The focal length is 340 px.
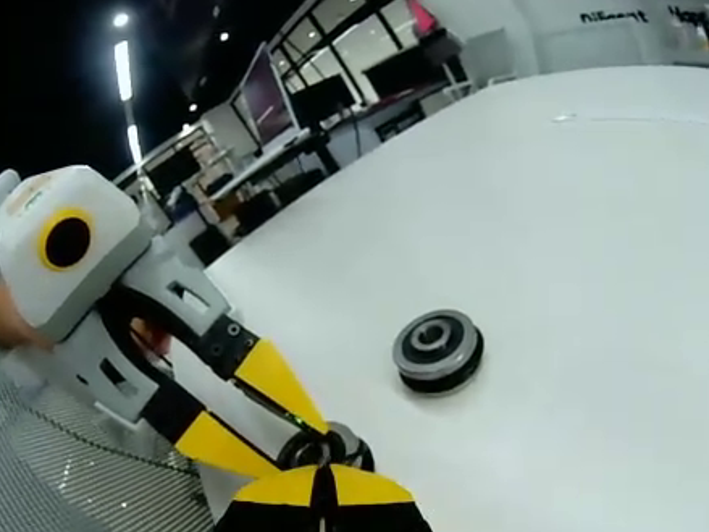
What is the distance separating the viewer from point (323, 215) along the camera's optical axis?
47.9 centimetres

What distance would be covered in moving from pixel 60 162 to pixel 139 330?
4.067m

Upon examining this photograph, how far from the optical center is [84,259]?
0.112 meters

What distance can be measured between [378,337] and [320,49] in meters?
3.930

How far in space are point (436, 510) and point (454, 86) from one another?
222.5cm

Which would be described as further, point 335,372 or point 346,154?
point 346,154

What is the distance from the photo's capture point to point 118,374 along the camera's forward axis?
12.0 cm

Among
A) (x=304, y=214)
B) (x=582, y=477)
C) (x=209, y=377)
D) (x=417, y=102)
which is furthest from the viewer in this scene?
(x=417, y=102)

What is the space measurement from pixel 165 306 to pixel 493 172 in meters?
0.335

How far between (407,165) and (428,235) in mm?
253

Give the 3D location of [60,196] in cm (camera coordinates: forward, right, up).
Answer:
(9.6, -11.4, 3.1)

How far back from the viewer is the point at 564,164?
0.925 ft

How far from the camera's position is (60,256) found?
0.330ft

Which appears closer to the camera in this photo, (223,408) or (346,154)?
(223,408)

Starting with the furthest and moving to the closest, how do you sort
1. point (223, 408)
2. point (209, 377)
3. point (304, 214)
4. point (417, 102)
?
point (417, 102), point (304, 214), point (209, 377), point (223, 408)

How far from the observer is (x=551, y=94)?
544mm

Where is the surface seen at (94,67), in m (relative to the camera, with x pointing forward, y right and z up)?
(1.813, -2.028, 1.702)

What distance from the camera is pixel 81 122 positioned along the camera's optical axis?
2329 millimetres

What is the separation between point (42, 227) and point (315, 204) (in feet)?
1.575

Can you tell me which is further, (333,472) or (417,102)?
(417,102)

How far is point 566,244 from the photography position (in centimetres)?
19.1

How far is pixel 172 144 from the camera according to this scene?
3768mm

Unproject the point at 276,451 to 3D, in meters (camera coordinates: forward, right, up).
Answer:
(0.159, -0.040, -0.099)
